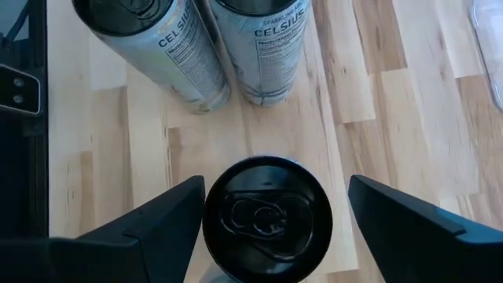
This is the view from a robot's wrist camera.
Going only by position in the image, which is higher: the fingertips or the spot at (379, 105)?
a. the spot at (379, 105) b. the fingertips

a

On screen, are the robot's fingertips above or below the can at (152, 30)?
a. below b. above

a

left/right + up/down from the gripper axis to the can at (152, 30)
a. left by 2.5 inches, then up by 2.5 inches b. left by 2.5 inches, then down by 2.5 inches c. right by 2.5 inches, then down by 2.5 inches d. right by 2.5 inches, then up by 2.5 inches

a

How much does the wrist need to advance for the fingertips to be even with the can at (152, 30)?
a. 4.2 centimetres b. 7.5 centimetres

a

